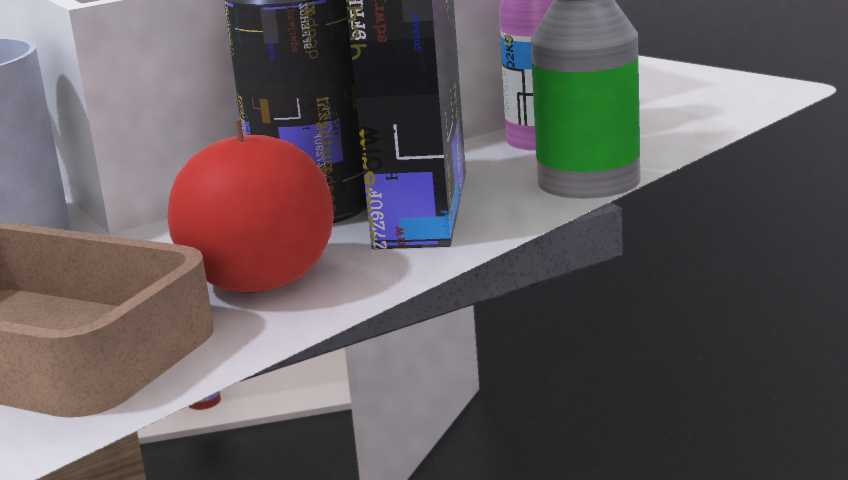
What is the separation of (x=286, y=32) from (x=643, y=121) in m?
0.26

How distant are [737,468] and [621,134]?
1.35 m

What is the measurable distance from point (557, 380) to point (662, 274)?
0.46 m

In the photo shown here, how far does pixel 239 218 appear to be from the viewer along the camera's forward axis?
57.5cm

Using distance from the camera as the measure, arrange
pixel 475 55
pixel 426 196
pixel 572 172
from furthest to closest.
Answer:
pixel 475 55, pixel 572 172, pixel 426 196

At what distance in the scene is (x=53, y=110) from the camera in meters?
0.73

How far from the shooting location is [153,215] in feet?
2.33

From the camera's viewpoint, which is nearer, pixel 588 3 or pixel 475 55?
pixel 588 3

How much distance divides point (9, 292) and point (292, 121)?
0.16 meters

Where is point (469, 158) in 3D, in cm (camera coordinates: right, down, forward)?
(2.6, -4.7, 76.9)

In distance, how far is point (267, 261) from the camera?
584mm

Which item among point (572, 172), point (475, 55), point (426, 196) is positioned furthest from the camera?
point (475, 55)

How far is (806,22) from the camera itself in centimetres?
429.4

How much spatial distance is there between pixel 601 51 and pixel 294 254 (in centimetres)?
19.3

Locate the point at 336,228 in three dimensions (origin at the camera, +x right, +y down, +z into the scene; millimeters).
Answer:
(-45, -6, 682)

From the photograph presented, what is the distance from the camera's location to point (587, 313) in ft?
8.00

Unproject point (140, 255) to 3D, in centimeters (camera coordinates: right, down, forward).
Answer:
(-12.6, 0.7, 58.7)

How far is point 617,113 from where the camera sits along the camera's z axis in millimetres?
679

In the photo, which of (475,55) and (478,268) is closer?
(478,268)

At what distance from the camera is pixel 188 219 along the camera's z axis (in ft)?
1.91

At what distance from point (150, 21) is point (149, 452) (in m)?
1.52

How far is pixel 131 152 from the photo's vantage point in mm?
694
